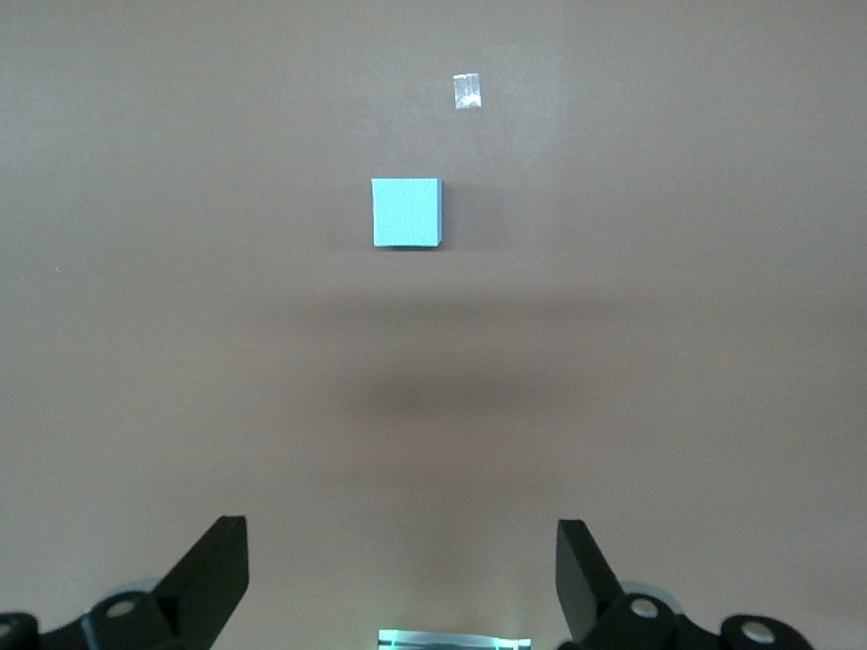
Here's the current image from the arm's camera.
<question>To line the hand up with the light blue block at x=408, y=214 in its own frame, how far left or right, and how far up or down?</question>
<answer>0.017 m to the left, 0.140 m up</answer>
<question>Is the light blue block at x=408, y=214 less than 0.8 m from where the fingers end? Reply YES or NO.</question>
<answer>YES</answer>
